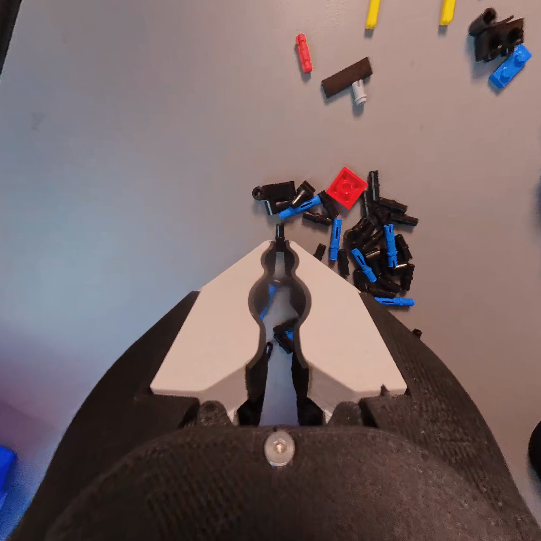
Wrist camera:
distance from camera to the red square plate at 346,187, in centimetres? Somewhere near 14.1 cm.
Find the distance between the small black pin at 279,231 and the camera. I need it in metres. Maybe 0.151 m.
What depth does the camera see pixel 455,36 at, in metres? About 0.120 m.
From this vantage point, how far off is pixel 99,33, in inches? That's 5.2 in.
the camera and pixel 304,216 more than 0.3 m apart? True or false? False
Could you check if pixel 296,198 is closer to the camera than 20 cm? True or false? True
